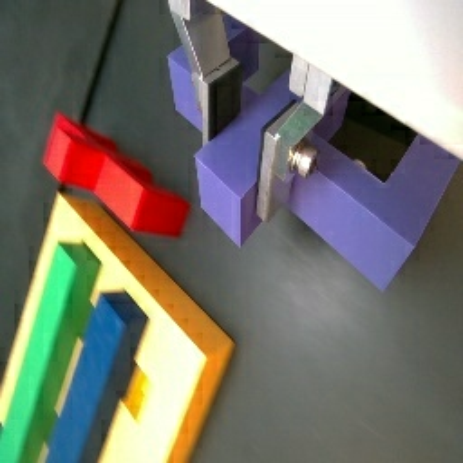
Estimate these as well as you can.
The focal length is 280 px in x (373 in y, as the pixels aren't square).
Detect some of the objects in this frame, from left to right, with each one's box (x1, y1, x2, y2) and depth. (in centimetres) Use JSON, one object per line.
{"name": "green block", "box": [0, 244, 99, 463], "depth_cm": 26.6}
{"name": "yellow puzzle tray", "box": [0, 194, 233, 463], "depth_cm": 23.1}
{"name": "red block", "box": [43, 114, 190, 235], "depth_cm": 25.3}
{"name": "blue block", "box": [47, 293, 146, 463], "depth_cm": 23.4}

